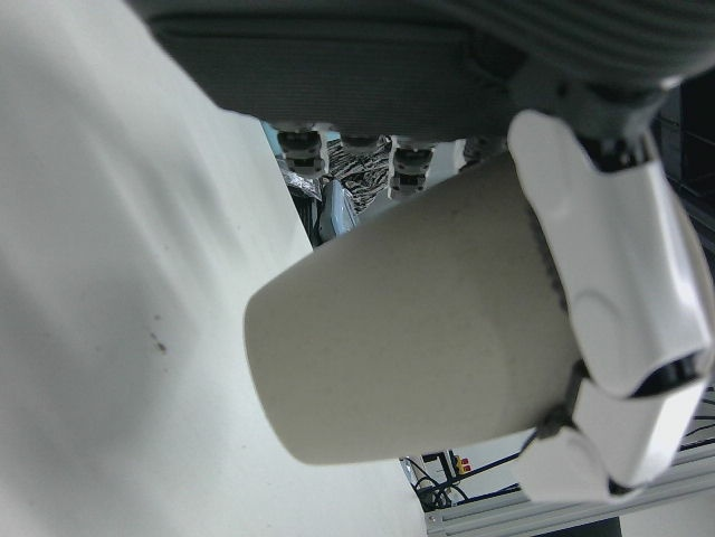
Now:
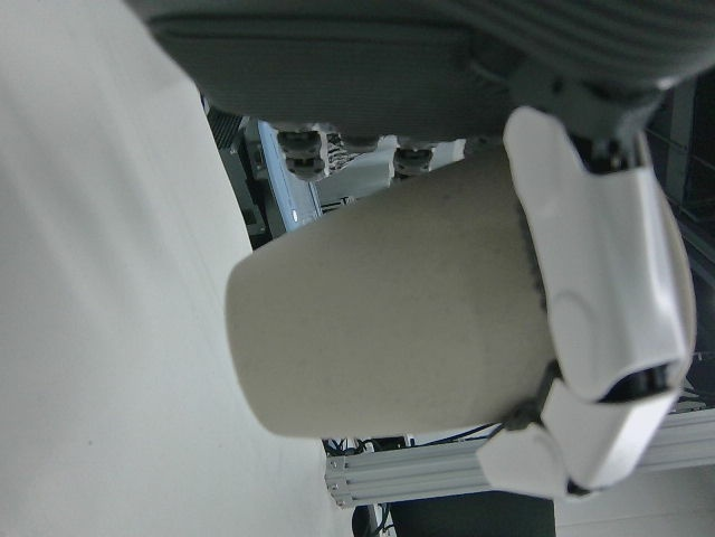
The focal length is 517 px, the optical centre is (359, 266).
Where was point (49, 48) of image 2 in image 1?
[252, 275]
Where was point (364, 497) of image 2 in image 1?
out of view
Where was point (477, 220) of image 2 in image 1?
moved
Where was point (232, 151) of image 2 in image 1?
hidden
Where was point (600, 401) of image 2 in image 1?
on the gripper
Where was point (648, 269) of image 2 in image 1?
moved
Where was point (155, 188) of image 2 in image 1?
hidden
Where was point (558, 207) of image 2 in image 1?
moved
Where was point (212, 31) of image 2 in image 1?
on the gripper
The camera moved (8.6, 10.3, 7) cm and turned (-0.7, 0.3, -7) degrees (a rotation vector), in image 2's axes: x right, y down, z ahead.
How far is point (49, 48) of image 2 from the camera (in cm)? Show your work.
Match in image 1: (252, 275)
Lens distortion: small
Corrected for the turn = (252, 275) rotated by (0.7, -0.3, 7) degrees = (249, 255)
Disparity in y = 255 − 48 = 207 px
Pixels from centre = 255 − 266 = -11 px
Depth = (focal length × move down − pixels from centre × move ahead) ÷ disparity = (517 × 10.3 − (-11) × 7) ÷ 207 = (5325.1 − (-77)) ÷ 207 = 5402.1 ÷ 207 = 26.1 cm
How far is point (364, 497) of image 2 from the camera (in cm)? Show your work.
Match in image 1: out of view, so can't triangulate
Depth ≈ 66.8 cm
